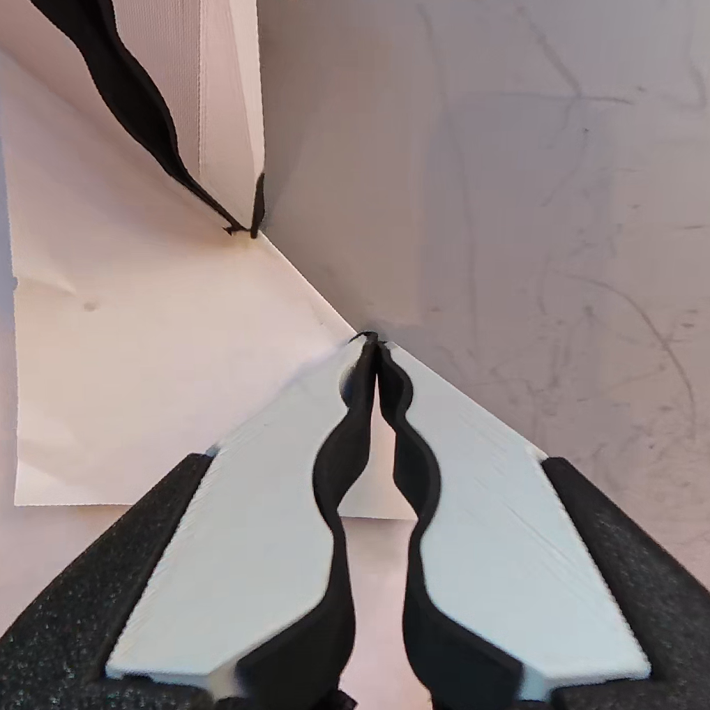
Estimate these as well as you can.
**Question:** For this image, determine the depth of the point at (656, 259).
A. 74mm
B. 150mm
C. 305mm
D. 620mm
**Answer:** B

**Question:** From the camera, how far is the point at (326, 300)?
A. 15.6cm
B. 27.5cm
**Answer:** A

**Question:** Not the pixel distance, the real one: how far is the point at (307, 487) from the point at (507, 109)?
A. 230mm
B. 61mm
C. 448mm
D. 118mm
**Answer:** D

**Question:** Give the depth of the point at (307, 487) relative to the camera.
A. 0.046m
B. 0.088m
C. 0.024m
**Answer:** B

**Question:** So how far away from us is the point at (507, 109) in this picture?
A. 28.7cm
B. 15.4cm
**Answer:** B

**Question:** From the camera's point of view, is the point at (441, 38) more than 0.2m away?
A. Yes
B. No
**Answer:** B

